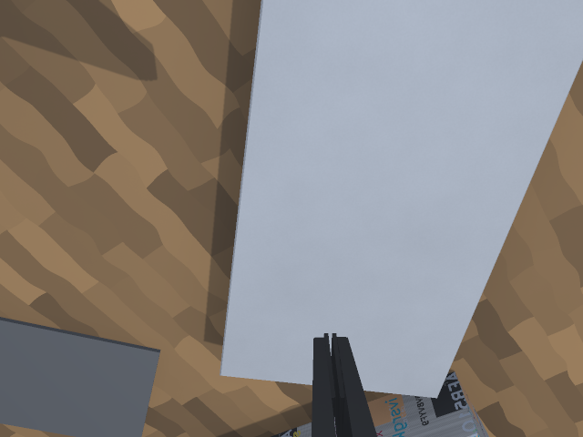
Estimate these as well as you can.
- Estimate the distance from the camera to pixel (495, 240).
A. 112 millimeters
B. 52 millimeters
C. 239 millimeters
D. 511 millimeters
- C
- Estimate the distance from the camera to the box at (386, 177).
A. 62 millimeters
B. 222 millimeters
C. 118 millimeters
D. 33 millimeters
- B
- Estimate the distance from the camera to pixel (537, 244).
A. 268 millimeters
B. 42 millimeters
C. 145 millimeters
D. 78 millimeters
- A
